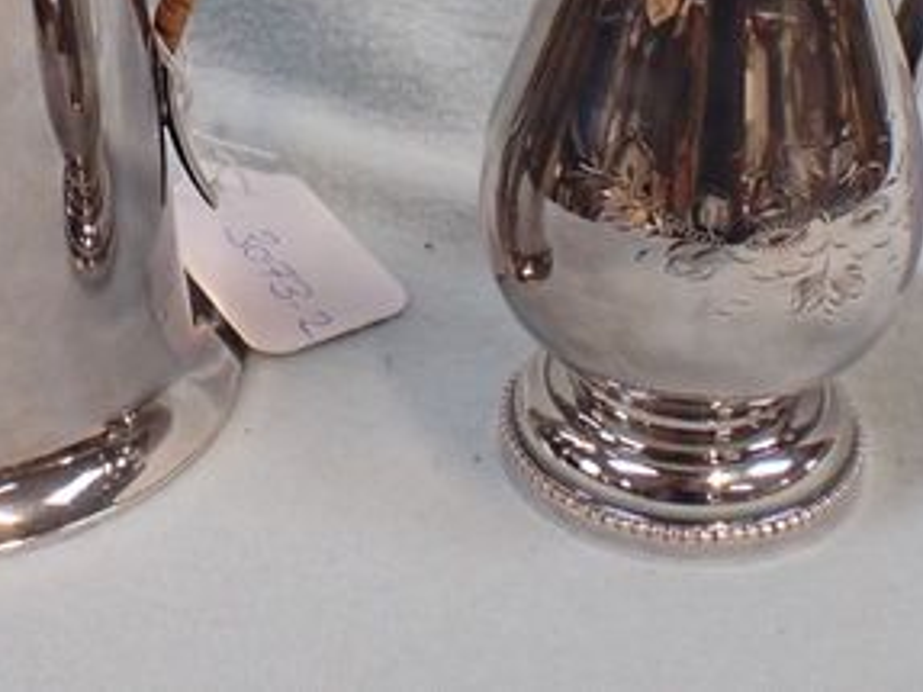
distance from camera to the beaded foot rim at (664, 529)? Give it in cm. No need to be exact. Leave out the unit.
59

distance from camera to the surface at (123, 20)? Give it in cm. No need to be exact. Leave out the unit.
60

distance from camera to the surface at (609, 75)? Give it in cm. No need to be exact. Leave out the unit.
57

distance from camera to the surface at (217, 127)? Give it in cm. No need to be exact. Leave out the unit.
73

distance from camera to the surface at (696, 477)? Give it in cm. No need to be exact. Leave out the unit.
59

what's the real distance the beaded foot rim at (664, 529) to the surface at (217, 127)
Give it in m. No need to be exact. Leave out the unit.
0.17

